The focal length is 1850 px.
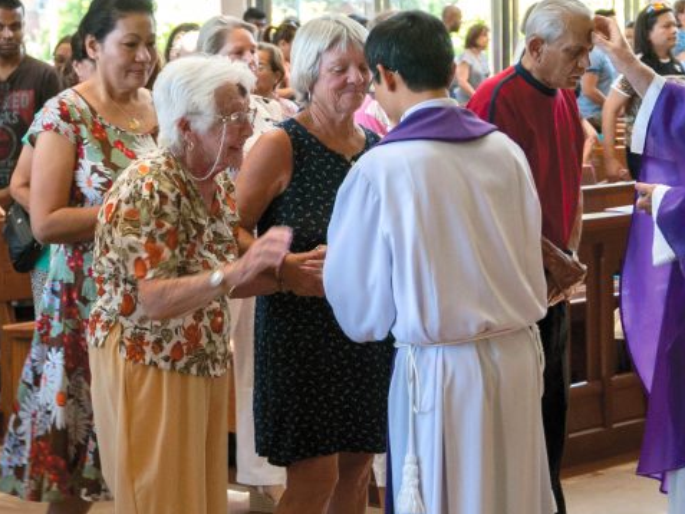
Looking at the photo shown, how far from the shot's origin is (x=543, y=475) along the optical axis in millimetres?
4086

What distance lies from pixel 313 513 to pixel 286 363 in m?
0.37

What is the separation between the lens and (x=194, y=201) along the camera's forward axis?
4156 mm

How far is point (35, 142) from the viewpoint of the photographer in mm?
4828

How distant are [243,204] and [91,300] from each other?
523 mm

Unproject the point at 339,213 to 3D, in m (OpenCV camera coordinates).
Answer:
(-0.01, -0.09, 4.01)

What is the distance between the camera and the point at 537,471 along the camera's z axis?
4.05 metres

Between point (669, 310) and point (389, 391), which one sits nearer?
point (389, 391)

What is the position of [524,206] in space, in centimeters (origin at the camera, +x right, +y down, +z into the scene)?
(39, -11, 400)

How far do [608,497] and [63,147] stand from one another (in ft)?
9.09

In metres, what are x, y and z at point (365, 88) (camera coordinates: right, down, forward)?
(0.06, -0.41, 4.54)

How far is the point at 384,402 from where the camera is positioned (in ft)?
15.0

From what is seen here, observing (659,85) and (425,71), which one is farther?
(659,85)

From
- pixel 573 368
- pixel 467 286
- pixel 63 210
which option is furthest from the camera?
pixel 573 368

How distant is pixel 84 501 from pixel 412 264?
4.76ft

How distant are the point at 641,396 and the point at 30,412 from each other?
3.36 meters

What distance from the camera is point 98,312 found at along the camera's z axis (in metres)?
4.21

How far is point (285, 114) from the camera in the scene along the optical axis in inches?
256

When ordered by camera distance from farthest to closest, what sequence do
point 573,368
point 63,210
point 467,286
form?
point 573,368
point 63,210
point 467,286

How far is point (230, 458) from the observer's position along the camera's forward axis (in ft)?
24.0

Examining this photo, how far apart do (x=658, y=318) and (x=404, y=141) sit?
5.83ft

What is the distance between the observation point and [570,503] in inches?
258
